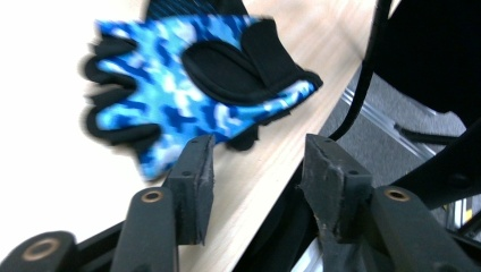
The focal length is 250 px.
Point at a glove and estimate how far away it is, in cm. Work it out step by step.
Position in the image: (209, 77)
Edge pixels: (93, 103), (321, 84)
Size in pixels = sqrt((321 - 93)**2 + (103 - 84)**2) = 229 px
Physical size ~ 12.9 cm
Distance from the camera = focal length * physical size / size in pixels = 250 * 12.9 / 229 = 14.1 cm
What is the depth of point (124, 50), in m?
0.128
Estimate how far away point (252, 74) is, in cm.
15.1
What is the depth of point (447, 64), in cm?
112.5
